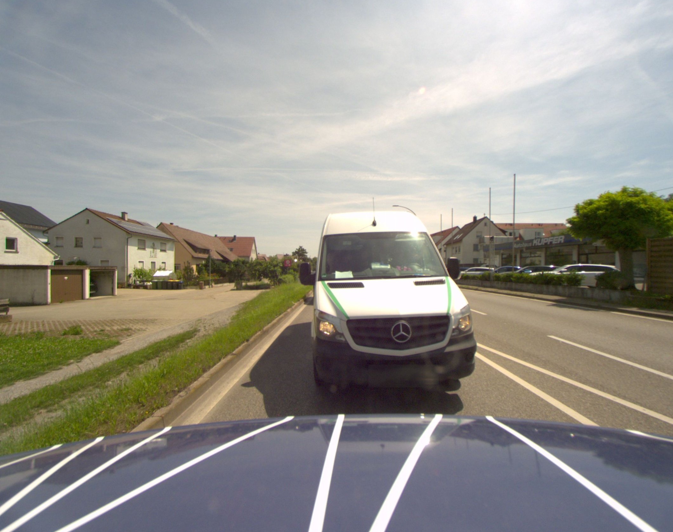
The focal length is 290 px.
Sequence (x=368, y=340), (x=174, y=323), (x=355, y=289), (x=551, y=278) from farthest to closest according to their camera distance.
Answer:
(x=551, y=278) → (x=174, y=323) → (x=355, y=289) → (x=368, y=340)

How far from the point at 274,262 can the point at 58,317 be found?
19841 mm

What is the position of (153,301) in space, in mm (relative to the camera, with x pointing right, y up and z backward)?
(-13504, -2642, -21621)

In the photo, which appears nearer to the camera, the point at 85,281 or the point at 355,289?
the point at 355,289

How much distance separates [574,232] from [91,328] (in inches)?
751

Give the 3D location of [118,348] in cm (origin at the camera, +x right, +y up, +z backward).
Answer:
(-590, -226, -791)

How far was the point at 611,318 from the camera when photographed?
847 cm

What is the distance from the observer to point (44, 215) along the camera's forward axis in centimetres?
4010

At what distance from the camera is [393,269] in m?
4.95

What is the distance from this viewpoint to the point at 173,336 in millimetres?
9417

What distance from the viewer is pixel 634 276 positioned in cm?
1063

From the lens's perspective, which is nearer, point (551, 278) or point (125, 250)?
point (551, 278)

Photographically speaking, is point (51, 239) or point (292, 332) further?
point (51, 239)

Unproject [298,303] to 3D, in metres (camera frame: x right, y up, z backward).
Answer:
(-1.67, -1.64, -12.66)

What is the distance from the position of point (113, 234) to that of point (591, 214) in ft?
140

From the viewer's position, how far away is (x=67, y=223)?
34.2 meters

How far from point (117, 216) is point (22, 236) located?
16.9 metres

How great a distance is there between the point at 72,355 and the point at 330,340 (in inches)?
299

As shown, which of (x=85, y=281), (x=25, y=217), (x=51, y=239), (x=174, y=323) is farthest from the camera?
(x=25, y=217)

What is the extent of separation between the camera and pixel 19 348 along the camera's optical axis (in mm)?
7609

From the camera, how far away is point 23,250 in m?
23.1

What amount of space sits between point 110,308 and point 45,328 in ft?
23.0

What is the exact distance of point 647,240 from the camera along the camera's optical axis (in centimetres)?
996
